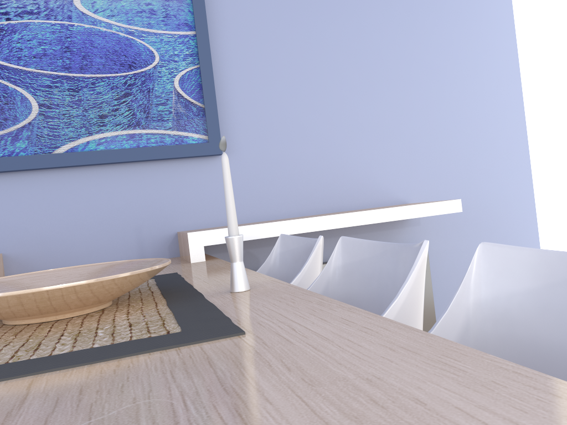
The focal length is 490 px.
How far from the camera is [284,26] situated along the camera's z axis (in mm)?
2592

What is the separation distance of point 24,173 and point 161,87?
0.73 meters

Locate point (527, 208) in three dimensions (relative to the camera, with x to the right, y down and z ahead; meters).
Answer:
(1.50, -0.03, 3.02)

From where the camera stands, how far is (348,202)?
8.76ft

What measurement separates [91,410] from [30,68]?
2.11 m

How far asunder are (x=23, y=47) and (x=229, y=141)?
1.00 m

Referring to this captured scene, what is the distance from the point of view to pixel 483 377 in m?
0.43

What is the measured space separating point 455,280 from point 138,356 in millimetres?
2526

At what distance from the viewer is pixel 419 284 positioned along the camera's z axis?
987 mm

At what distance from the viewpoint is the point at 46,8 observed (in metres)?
2.19

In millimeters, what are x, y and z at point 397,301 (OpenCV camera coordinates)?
(225, 175, 967)

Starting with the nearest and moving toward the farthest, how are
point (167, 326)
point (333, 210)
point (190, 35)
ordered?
point (167, 326) < point (190, 35) < point (333, 210)

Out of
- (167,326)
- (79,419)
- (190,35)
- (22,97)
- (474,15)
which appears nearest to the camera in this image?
(79,419)

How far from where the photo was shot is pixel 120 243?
2318mm

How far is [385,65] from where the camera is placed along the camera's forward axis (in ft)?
9.07

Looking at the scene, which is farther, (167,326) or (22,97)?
(22,97)

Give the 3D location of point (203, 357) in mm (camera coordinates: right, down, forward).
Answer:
(-98, 177, 601)

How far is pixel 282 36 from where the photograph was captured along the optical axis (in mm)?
2588

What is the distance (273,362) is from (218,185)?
1967 millimetres

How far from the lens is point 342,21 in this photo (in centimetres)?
269

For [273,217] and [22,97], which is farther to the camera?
[273,217]

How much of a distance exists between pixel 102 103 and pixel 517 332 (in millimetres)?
2018
